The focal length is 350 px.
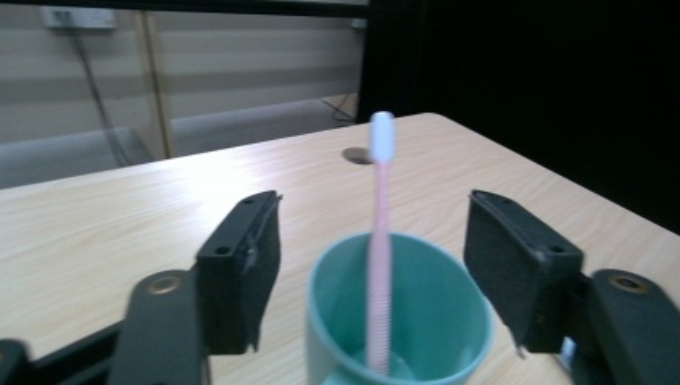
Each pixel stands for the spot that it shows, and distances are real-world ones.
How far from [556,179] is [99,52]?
130.0 centimetres

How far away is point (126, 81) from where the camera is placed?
1188 millimetres

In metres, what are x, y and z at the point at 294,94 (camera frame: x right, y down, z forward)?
(-0.214, -0.457, 1.628)

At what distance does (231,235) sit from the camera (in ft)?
0.24

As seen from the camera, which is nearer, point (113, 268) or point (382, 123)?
point (382, 123)

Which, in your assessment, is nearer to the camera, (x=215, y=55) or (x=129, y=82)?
(x=129, y=82)

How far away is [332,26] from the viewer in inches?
61.35

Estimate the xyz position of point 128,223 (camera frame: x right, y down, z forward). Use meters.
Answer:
(-0.193, 0.028, 0.317)

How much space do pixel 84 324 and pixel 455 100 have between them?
135.3 cm

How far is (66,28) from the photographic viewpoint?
101.0 cm

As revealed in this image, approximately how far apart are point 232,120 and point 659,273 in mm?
1669

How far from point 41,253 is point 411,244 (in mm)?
290

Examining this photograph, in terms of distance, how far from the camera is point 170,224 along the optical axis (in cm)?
32.2

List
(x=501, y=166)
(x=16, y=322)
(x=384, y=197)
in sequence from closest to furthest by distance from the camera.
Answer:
(x=384, y=197), (x=16, y=322), (x=501, y=166)

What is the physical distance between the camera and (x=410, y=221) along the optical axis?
0.38 meters

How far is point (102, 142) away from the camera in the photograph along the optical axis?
1228mm

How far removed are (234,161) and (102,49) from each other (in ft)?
3.31

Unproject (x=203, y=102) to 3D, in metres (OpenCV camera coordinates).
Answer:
(-0.546, -0.362, 1.401)

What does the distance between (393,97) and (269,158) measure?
1.07 meters

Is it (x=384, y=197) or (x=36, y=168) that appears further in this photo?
(x=36, y=168)

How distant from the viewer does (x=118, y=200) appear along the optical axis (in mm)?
341

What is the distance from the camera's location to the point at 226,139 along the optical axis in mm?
1634

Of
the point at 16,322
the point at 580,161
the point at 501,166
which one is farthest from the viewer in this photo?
the point at 580,161
